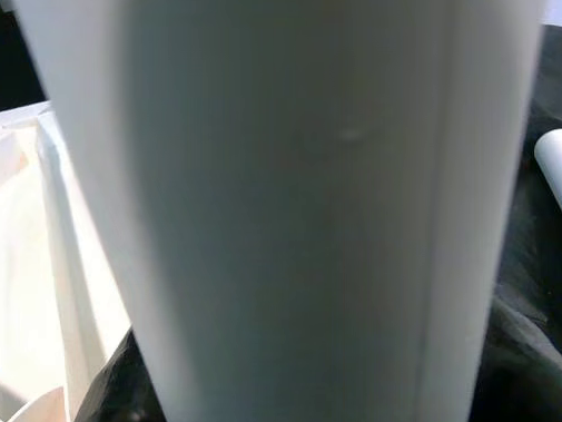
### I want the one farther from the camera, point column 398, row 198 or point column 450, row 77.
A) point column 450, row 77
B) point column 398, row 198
A

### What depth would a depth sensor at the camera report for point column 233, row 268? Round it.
6 centimeters

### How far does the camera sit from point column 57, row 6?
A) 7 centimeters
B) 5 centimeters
A

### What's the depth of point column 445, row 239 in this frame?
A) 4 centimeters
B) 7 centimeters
B

